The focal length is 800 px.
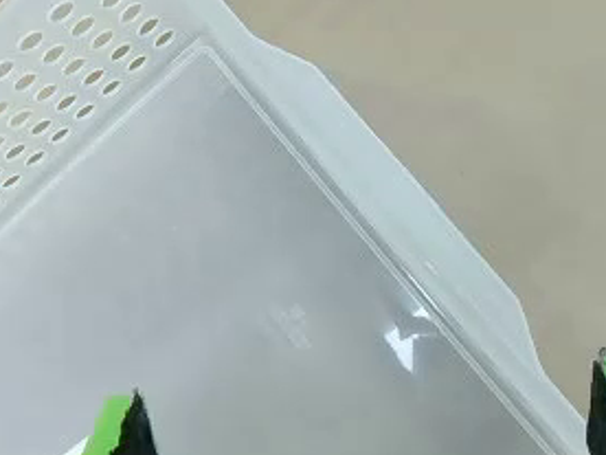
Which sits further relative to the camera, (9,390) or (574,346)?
(9,390)

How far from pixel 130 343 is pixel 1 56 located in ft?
0.342

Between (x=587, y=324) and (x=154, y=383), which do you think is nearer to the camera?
(x=587, y=324)

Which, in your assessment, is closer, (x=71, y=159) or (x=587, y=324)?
(x=587, y=324)

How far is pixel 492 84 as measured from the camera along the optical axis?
0.239 metres

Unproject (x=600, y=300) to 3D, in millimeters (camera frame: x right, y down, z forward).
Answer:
(90, 23, 229)

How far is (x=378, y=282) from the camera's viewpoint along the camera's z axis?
0.245 m

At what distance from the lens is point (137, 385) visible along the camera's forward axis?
0.259m

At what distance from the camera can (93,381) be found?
0.860 feet

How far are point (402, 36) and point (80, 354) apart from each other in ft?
0.495

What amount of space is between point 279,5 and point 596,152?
112 millimetres

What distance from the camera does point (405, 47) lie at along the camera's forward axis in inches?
9.63

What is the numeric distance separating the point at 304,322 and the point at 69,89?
10.3cm

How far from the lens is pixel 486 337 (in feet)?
0.775

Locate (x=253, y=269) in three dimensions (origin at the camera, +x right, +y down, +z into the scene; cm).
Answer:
(-1.6, 1.3, 25.3)

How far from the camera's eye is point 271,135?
254 millimetres

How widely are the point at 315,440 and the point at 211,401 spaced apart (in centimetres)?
3.6

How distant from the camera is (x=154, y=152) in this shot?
0.859 feet

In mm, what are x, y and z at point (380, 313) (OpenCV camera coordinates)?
(24, 27, 244)

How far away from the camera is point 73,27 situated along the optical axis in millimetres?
213

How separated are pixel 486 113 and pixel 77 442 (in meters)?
0.175
